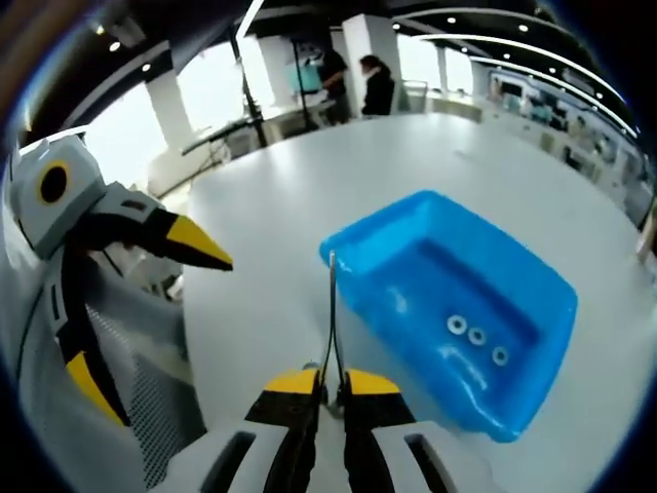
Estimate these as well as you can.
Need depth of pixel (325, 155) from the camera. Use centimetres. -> Estimated at 43.8 cm.
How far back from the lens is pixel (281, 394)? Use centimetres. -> Its depth is about 7.1 cm.
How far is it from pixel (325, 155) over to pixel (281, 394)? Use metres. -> 0.466 m or so.
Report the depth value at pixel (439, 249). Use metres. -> Estimated at 0.192 m.
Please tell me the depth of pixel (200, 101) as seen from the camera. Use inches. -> Approximately 93.4 in.
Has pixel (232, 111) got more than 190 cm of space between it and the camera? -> Yep
